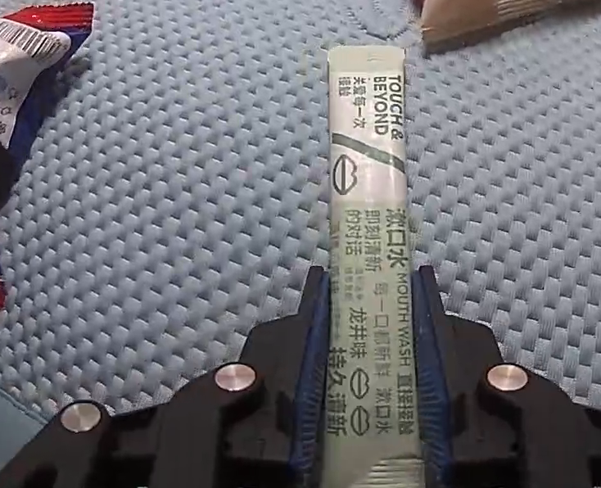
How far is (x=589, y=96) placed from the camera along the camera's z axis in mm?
141

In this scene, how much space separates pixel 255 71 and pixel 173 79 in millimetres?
28

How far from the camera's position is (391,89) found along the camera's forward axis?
5.65 inches

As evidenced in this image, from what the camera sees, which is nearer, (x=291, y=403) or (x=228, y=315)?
(x=291, y=403)

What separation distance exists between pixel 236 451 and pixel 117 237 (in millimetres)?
86

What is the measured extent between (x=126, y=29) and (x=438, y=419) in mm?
167

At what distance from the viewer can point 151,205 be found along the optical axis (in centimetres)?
14.3

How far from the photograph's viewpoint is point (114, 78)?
0.531 ft

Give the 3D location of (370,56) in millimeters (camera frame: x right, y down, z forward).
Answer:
(22, -59, 150)

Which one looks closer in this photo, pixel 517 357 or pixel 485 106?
pixel 517 357

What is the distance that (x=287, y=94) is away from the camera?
0.153m

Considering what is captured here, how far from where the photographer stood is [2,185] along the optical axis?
14.7 centimetres

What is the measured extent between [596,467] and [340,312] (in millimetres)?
71

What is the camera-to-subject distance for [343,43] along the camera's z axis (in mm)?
158

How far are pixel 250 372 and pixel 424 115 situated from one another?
97mm

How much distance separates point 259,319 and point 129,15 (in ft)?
0.417

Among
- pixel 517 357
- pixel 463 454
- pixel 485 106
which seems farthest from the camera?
pixel 485 106

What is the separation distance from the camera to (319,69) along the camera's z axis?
155 millimetres

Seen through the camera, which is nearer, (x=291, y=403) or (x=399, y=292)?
(x=291, y=403)

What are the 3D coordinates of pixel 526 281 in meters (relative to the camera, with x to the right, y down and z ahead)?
(0.059, 0.011, 0.124)

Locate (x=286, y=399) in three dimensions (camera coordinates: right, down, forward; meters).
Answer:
(-0.003, 0.026, 0.082)

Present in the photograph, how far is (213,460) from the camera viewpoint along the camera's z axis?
0.066 metres

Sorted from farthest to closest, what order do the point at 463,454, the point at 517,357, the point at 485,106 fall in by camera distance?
1. the point at 485,106
2. the point at 517,357
3. the point at 463,454
